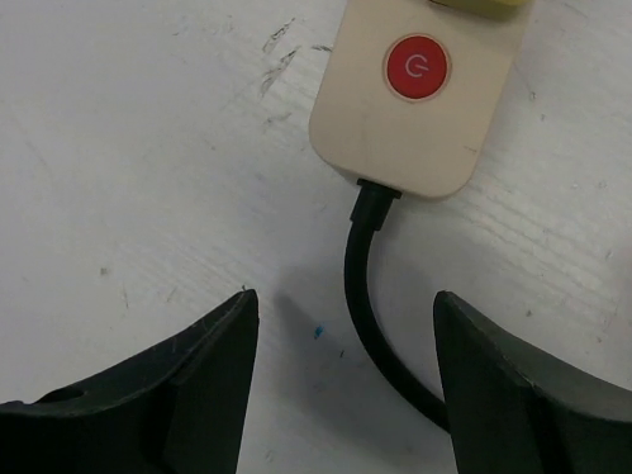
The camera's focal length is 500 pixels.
<question>Does the cream power strip lie within pixel columns 0 to width / 2?</question>
<answer>no</answer>
<question>Pushing the cream power strip from its left side in the image, would it travel toward the edge or the middle of the photo?</question>
<answer>the edge</answer>
